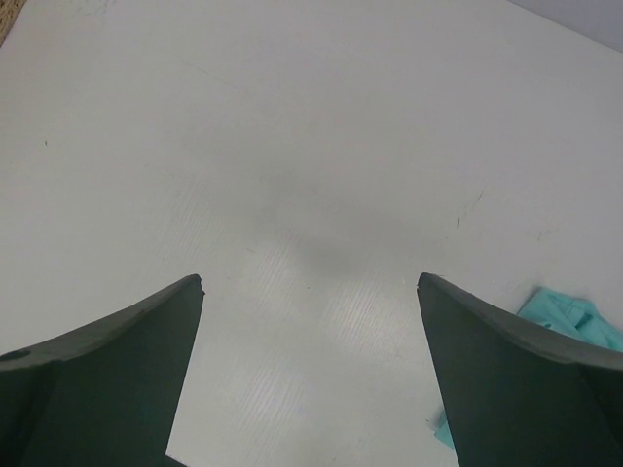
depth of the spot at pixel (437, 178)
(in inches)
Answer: roughly 18 in
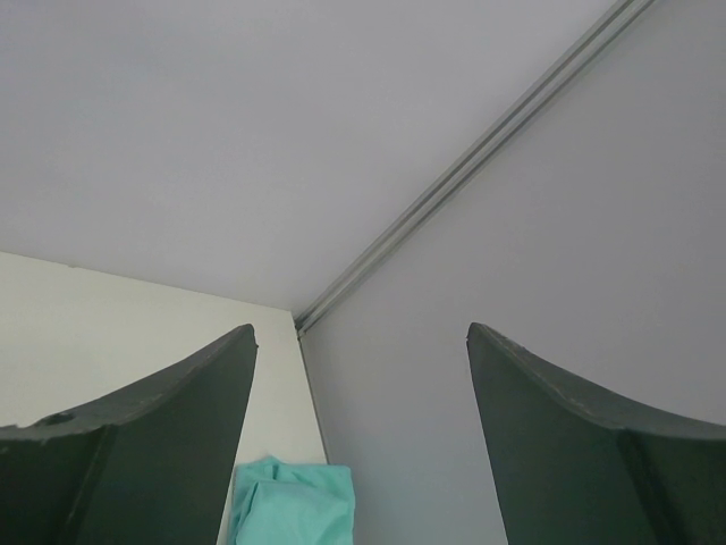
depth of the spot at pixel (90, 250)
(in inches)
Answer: roughly 25 in
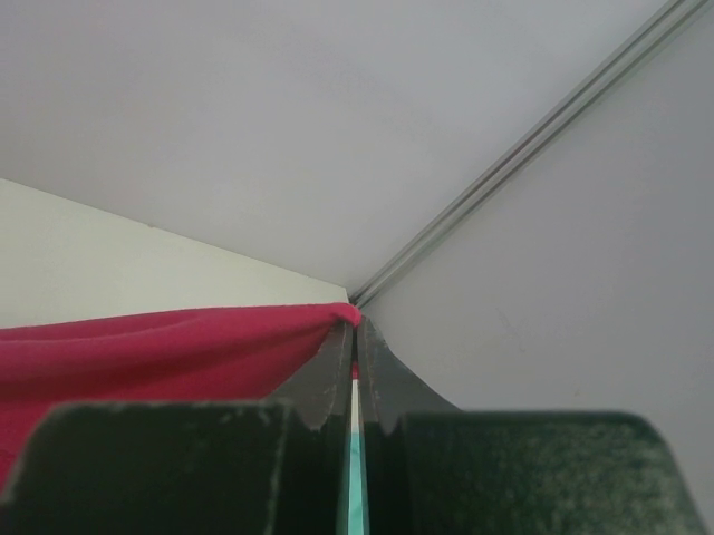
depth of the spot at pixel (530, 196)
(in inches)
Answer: roughly 27 in
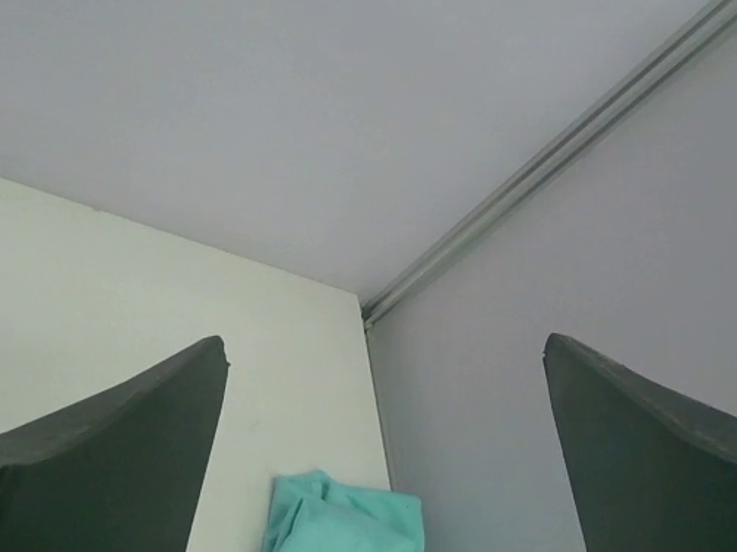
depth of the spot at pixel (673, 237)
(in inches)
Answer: roughly 23 in
